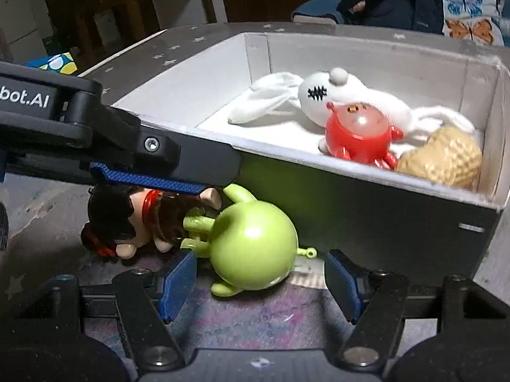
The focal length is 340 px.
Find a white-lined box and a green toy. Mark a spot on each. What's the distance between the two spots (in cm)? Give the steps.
White-lined box: pixel (507, 140), depth ≈ 15.3 cm
Green toy: pixel (253, 246), depth ≈ 16.4 cm
Gap in the image plane ≈ 14.9 cm
Depth gap = 16.4 - 15.3 = 1.1 cm
Total distance = √(gap in the image plane² + depth gap²) = √(14.9² + 1.1²) = 14.9 cm
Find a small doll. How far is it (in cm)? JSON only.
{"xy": [126, 218], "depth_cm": 20.5}
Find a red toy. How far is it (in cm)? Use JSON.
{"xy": [357, 131], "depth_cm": 22.2}
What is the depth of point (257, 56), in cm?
37.4
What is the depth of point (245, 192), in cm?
19.0
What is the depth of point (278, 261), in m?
0.167
